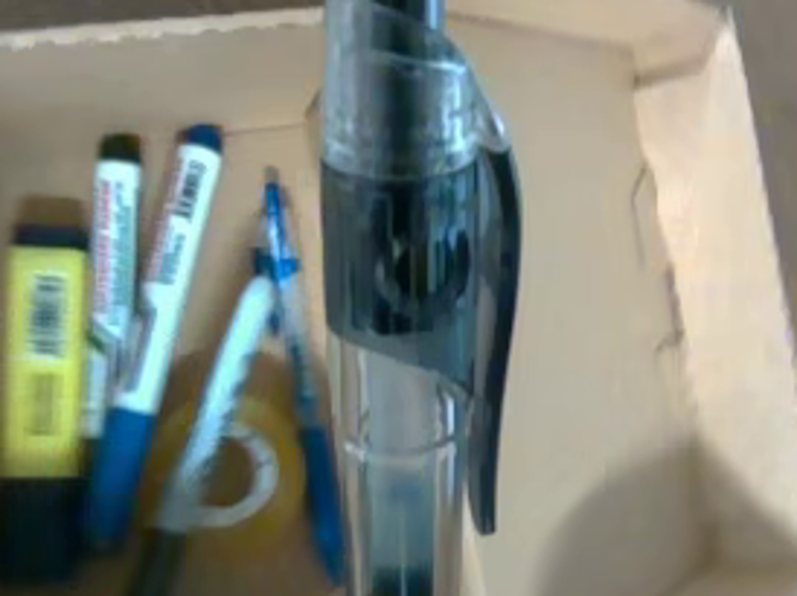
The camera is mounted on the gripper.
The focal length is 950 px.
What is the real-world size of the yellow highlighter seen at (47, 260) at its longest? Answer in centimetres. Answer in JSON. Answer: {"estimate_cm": 11.4}
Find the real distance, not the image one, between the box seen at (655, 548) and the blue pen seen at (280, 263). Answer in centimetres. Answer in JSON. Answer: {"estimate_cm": 16.2}
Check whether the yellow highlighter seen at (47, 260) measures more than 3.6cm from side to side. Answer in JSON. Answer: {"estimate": false}
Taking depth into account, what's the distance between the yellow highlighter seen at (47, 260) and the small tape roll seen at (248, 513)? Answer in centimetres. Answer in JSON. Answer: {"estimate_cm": 10.7}
